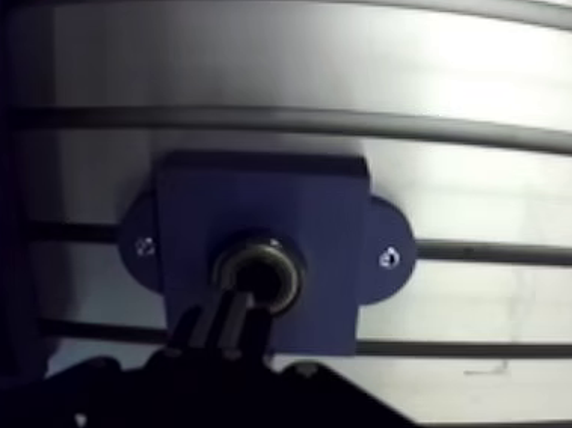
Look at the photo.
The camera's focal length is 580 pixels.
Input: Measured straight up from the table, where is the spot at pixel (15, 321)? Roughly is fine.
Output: It's 2 centimeters up.
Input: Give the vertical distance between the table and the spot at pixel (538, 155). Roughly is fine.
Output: It's 0 centimeters up.
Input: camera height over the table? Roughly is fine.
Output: The camera is at 21 centimeters.
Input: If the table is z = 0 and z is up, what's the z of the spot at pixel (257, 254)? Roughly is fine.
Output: It's 3 centimeters up.
